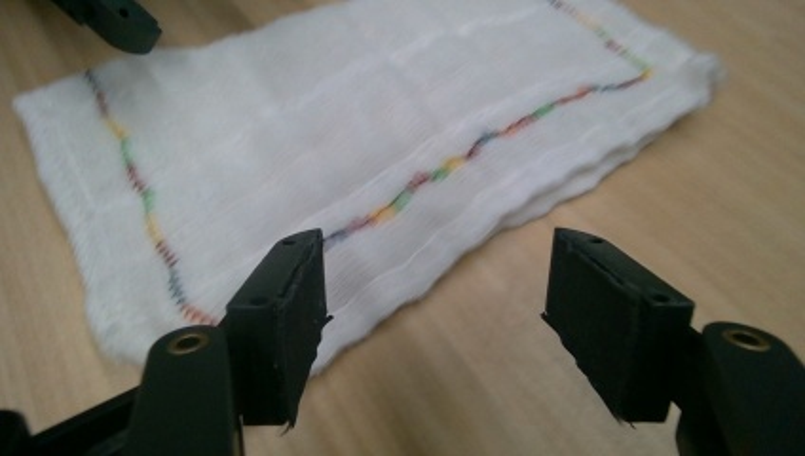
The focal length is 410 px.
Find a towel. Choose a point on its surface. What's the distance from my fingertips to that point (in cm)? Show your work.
Where the fingertips would meet: pixel (434, 251), depth ≈ 11.2 cm
Towel: pixel (371, 143), depth ≈ 17.2 cm
Ahead = object depth - fingertip depth = 17.2 - 11.2 = 6.0 cm
Right of the fingertips ≈ -2.2 cm
Down from the fingertips ≈ -4.2 cm
Straight-line distance = √(ahead² + right² + down²) = √(6.0² + (-2.2)² + (-4.2)²) = 7.6 cm
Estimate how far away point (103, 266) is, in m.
0.14
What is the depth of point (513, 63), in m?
0.20
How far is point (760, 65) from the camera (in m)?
0.21
